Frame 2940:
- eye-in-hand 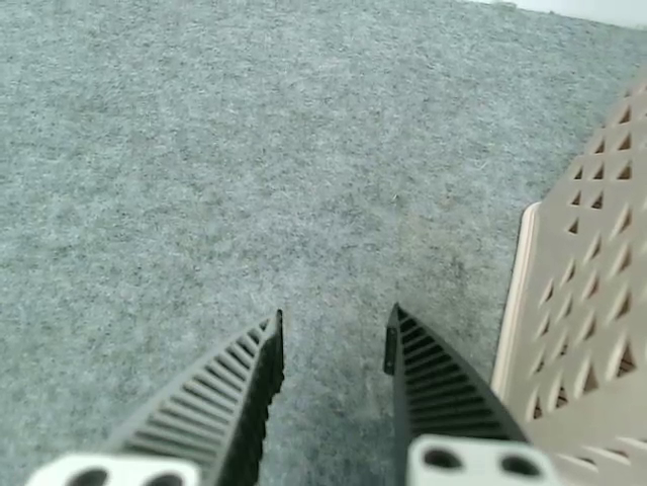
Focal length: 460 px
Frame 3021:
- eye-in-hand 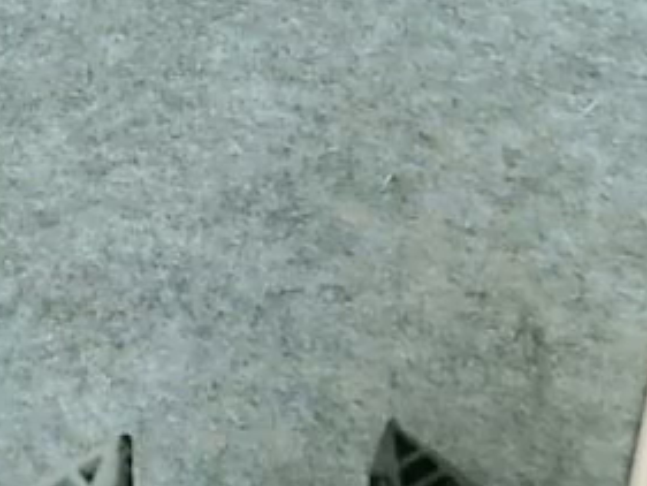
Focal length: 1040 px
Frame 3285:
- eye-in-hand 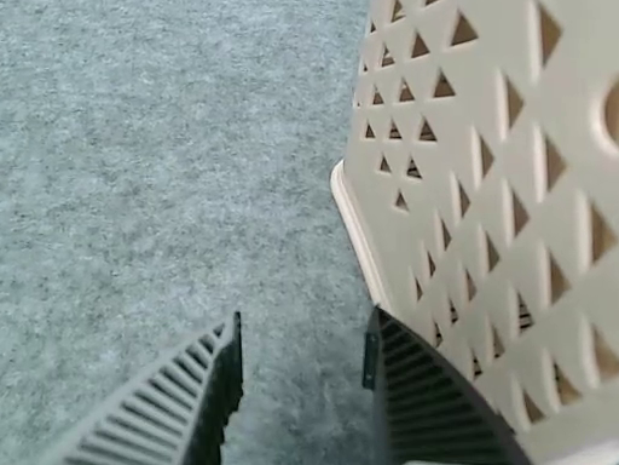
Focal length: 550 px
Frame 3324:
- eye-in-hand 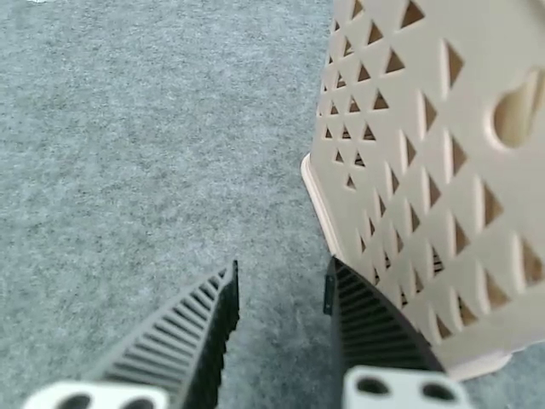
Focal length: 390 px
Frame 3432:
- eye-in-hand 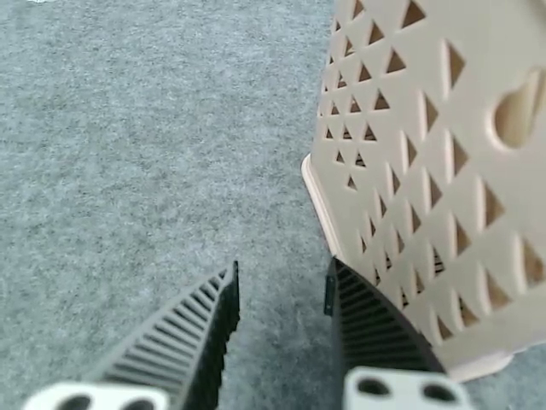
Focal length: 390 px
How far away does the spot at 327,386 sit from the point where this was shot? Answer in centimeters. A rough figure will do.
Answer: About 16 centimetres.
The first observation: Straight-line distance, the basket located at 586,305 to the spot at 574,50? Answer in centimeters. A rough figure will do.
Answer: About 22 centimetres.
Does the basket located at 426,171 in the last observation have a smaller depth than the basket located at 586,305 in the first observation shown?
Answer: Yes.
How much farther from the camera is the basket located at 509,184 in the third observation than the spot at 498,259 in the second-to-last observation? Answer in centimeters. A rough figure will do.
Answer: 2 centimetres.
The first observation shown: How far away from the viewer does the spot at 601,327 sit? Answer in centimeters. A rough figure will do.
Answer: About 13 centimetres.
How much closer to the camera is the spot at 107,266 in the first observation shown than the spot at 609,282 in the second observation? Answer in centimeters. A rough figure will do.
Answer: 4 centimetres.
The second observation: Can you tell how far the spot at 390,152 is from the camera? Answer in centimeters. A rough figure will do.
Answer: About 22 centimetres.
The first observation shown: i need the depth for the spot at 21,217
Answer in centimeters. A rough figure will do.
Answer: About 18 centimetres.
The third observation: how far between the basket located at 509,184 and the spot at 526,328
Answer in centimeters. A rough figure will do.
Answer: About 3 centimetres.
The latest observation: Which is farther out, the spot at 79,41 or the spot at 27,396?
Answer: The spot at 79,41.
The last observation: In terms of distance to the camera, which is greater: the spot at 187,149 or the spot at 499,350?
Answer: The spot at 187,149.
